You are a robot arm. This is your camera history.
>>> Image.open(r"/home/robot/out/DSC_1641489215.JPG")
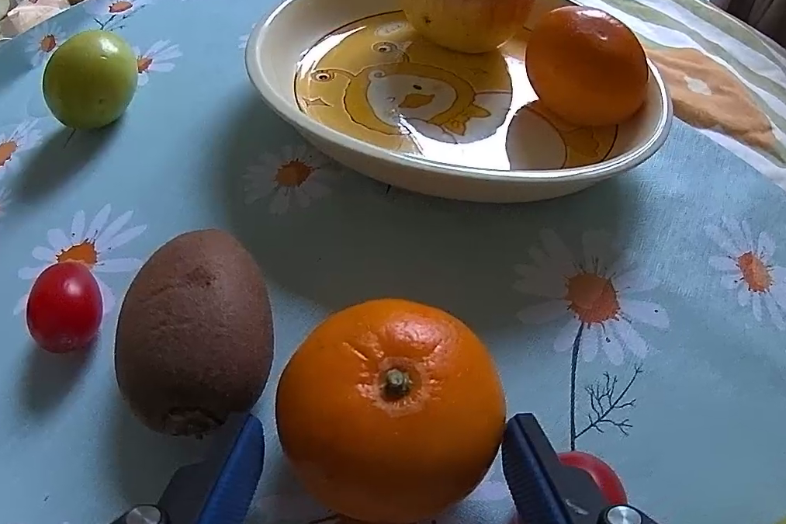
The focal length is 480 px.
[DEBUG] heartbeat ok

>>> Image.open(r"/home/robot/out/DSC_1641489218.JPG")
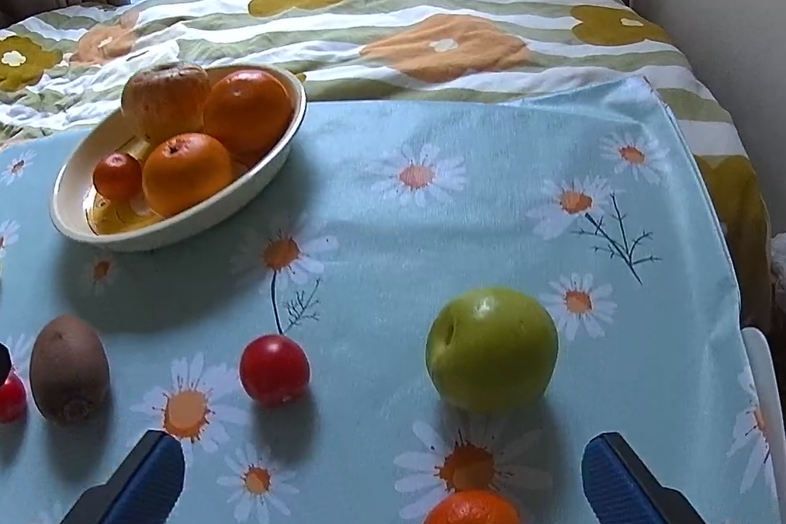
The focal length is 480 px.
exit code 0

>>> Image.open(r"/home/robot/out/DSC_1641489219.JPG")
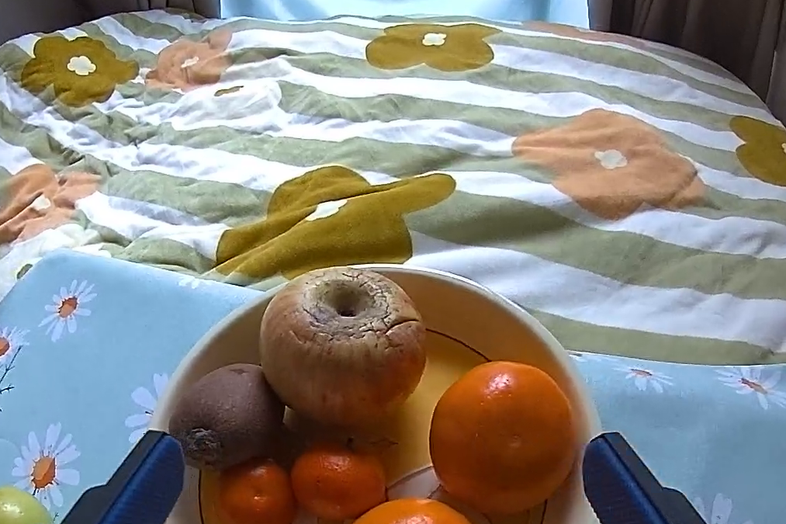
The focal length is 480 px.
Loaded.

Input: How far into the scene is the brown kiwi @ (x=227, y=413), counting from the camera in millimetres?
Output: 179 mm
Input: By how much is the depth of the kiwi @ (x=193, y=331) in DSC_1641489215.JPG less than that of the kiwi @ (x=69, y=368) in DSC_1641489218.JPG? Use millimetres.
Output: 81 mm
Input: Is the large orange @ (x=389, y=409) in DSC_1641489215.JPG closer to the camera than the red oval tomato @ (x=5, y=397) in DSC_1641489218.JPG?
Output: yep
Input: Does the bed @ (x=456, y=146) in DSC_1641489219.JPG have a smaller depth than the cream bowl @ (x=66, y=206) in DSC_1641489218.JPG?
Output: nope
